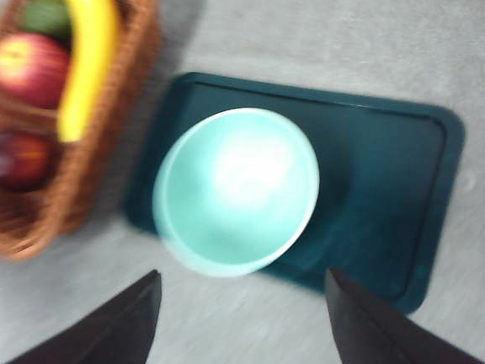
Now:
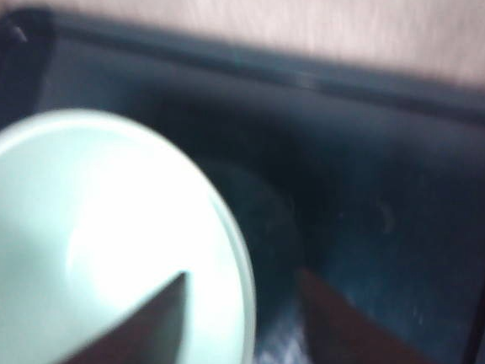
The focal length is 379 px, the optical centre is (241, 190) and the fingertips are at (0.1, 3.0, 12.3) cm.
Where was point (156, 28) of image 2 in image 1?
[262, 82]
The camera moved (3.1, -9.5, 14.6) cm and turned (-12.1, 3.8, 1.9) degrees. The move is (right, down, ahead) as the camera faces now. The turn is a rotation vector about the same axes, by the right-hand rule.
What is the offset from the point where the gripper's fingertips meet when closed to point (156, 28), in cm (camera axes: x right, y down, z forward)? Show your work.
In image 1: (262, 82)
Lens distortion: small
Without the rotation = (262, 82) rotated by (12.1, -3.8, -1.9) degrees = (232, -12)
Shift in x = 232 - 156 = 76 px
Pixels from centre = 232 - 241 = -9 px
Depth = (focal length · move right - pixels from centre · move ahead) / shift = (379 · 3.1 - (-9) · 14.6) / 76 = (1174.9 - (-131.4)) / 76 = 1306.3 / 76 = 17.2 cm
Right of the camera = (x - centre x) · depth / focal length = (156 - 241) · 17.2 / 379 = -3.9 cm
Down from the camera = (y - centre y) · depth / focal length = (28 - 190) · 17.2 / 379 = -7.4 cm
From the fingertips = (right, down, depth) - fingertips = (-3.9, -7.4, 17.2) - (0.1, 3.0, 12.3) = (-4.0, -10.4, 4.9) cm
Between the fingers? no
